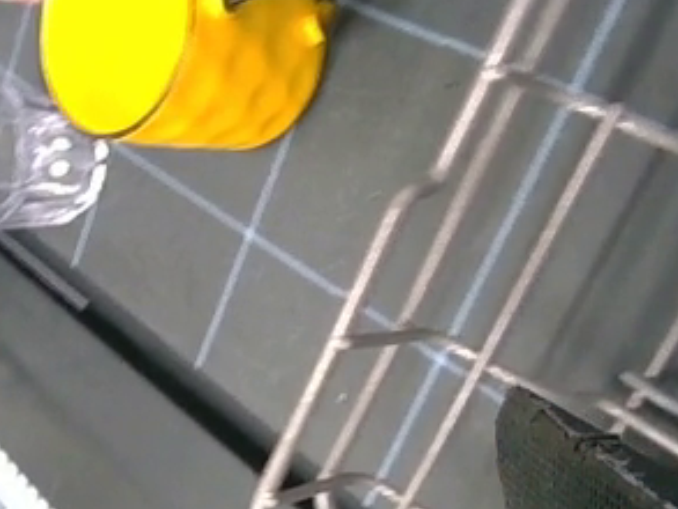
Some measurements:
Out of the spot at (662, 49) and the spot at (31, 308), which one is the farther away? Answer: The spot at (31, 308)
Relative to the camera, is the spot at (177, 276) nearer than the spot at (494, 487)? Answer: No
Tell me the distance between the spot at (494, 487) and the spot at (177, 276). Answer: ~7.1 inches
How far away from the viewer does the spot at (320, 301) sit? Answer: ~15.1 inches
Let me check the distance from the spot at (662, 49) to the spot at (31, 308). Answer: ~13.8 inches
